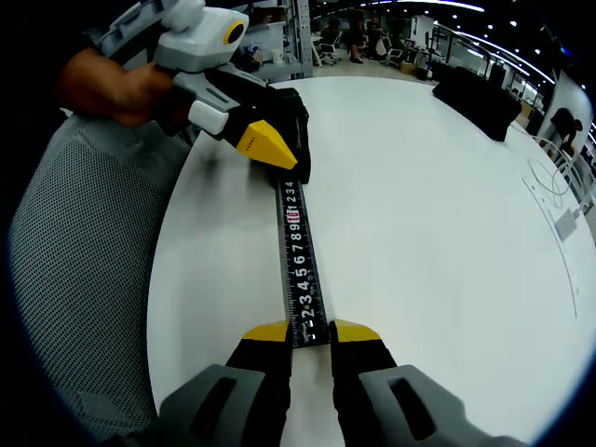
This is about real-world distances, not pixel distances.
- distance from the spot at x=214, y=135 to the spot at x=192, y=237: 101 mm
- the spot at x=291, y=299 vs the spot at x=347, y=254 nearer: The spot at x=291, y=299
- farther item, the spot at x=200, y=296 vs the spot at x=443, y=314: The spot at x=200, y=296
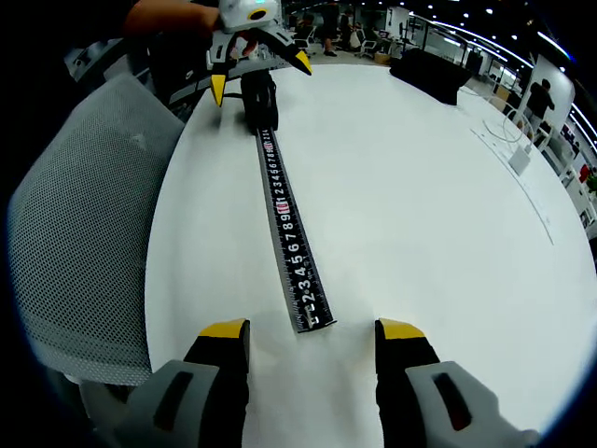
- distance from the spot at x=224, y=133 to the spot at x=208, y=302: 247 mm
- the spot at x=282, y=105 vs the spot at x=348, y=284 nearer: The spot at x=348, y=284
- farther item, the spot at x=330, y=241 vs the spot at x=373, y=94: The spot at x=373, y=94
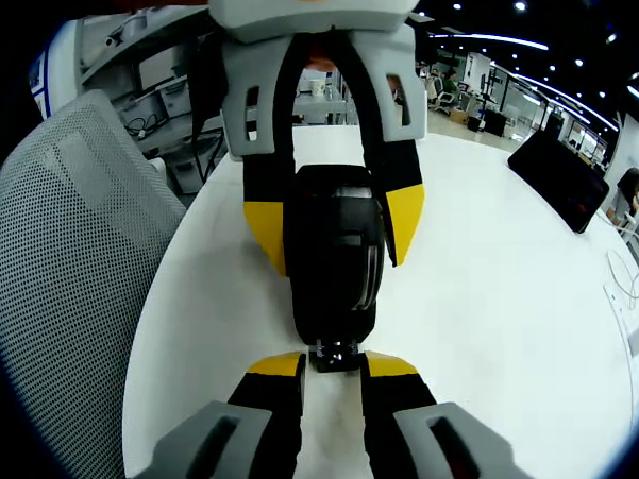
- distance from the spot at x=487, y=160 to the spot at x=332, y=130: 325 mm
- the spot at x=487, y=160 vs the spot at x=186, y=264 nearer: The spot at x=186, y=264
- farther item, the spot at x=410, y=431 vs the spot at x=509, y=161: The spot at x=509, y=161
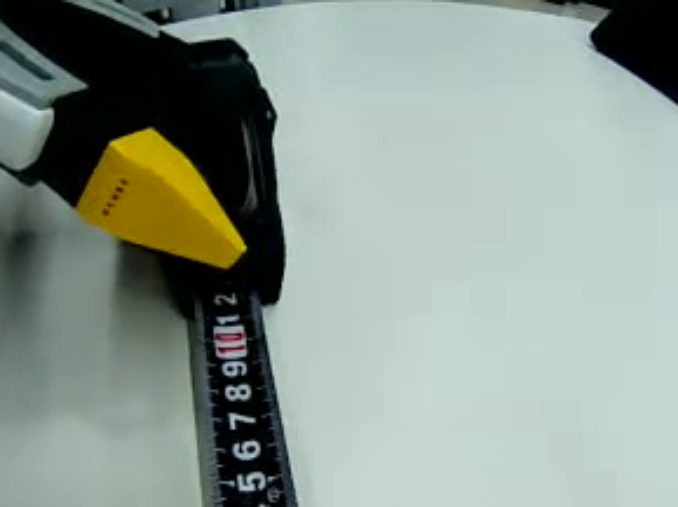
- distance from the spot at x=287, y=306 to the spot at x=557, y=146: 208 mm
- the spot at x=557, y=146 vs the spot at x=599, y=449 nearer: The spot at x=599, y=449
- farther item, the spot at x=287, y=306 vs the spot at x=22, y=66: The spot at x=287, y=306
